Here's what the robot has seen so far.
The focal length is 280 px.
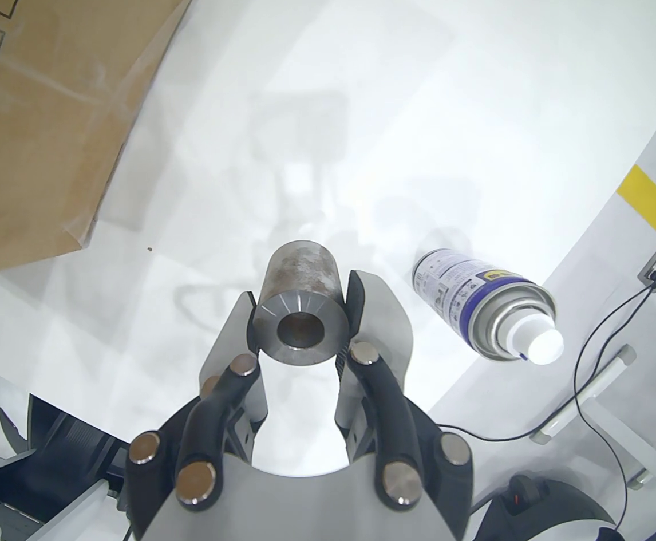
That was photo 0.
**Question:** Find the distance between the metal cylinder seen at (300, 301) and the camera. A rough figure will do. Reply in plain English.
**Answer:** Looks like 10 cm.

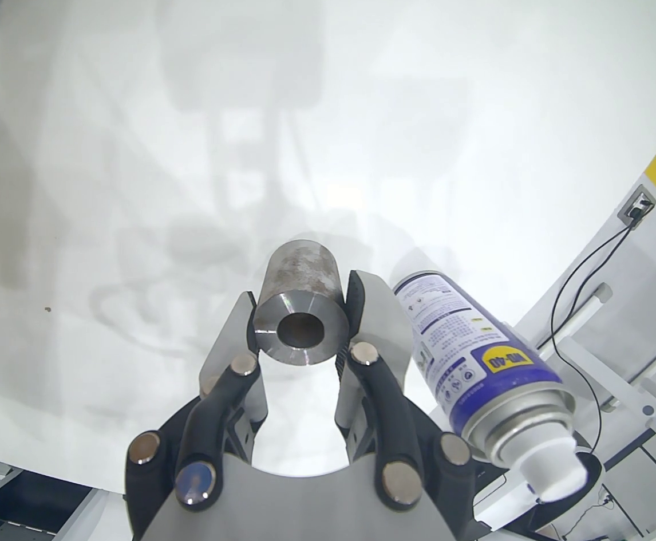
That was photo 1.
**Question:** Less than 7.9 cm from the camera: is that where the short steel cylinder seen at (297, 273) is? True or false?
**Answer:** False.

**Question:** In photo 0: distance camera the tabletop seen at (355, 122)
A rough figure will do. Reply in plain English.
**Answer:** About 20 cm.

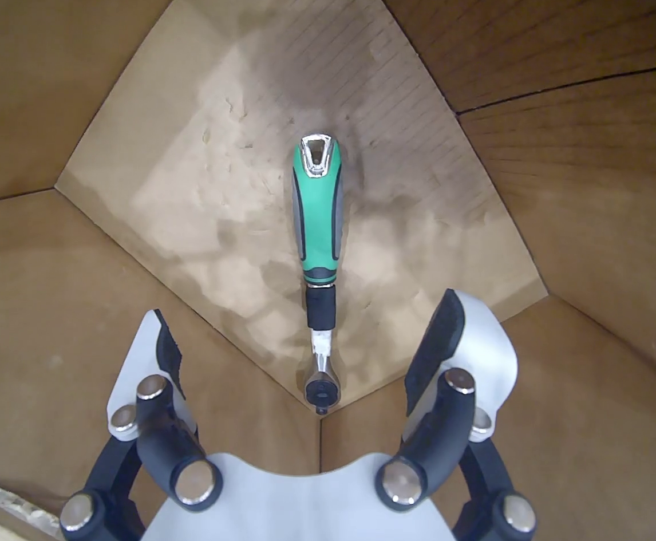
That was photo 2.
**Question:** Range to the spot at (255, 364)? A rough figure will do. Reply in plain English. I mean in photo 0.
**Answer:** It's about 8 cm away.

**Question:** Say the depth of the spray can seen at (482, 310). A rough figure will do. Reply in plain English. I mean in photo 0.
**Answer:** It's 15 cm away.

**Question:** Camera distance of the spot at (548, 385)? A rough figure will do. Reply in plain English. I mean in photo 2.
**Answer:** Approximately 16 cm.

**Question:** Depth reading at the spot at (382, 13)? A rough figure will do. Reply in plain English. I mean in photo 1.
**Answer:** About 12 cm from the camera.

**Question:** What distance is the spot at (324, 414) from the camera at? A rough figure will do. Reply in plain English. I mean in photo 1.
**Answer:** Roughly 22 cm from the viewpoint.

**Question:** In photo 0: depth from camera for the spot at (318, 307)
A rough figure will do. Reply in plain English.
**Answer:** About 10 cm.

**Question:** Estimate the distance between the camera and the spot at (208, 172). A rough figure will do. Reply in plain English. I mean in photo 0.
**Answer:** 21 cm from the camera.

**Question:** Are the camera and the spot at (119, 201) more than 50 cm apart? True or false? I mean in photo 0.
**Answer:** False.

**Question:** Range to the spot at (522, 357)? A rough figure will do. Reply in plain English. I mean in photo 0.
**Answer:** Close to 13 cm.

